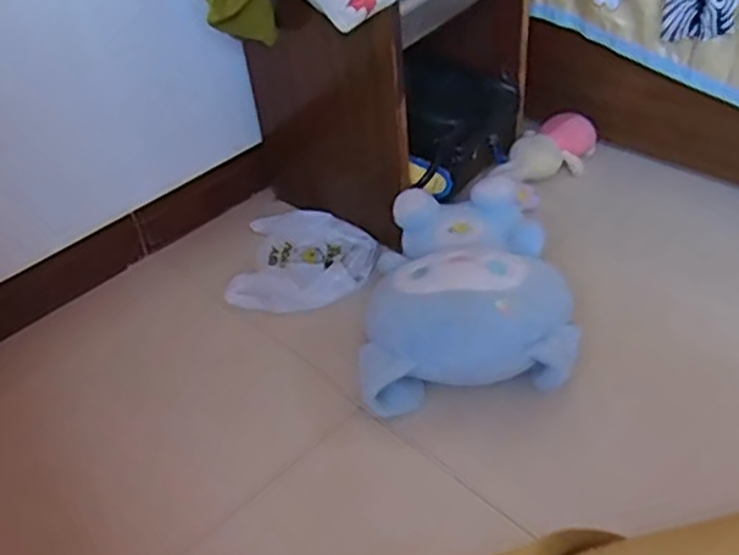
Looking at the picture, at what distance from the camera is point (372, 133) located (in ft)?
4.720

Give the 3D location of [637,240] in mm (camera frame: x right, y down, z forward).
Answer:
(591, -80, 1647)

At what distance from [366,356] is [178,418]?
33.2cm

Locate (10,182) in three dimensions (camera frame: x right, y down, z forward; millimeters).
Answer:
(-698, -185, 1408)

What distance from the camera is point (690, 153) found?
5.304ft

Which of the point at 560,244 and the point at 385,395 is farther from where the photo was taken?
the point at 560,244

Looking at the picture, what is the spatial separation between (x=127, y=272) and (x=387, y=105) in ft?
2.141

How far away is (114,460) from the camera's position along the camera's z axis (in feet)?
3.703

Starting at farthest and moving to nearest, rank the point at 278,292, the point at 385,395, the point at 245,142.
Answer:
the point at 245,142 > the point at 278,292 > the point at 385,395

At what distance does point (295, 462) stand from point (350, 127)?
66.3cm

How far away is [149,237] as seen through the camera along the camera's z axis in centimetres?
158.4

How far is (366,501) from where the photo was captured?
1220 mm

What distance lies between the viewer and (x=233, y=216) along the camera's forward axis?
65.49 inches

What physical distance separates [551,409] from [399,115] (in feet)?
1.911

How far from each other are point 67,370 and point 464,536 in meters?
0.745

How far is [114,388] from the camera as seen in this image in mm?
1245

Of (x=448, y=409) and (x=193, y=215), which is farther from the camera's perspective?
(x=193, y=215)

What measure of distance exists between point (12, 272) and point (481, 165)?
38.16 inches

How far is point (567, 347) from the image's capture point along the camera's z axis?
117.3cm

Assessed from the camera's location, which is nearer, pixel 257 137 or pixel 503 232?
pixel 503 232

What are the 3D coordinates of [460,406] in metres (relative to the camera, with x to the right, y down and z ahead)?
(0.149, 0.213, 1.207)

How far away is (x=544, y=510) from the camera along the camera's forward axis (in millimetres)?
1165

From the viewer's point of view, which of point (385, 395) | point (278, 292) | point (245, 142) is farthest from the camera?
point (245, 142)
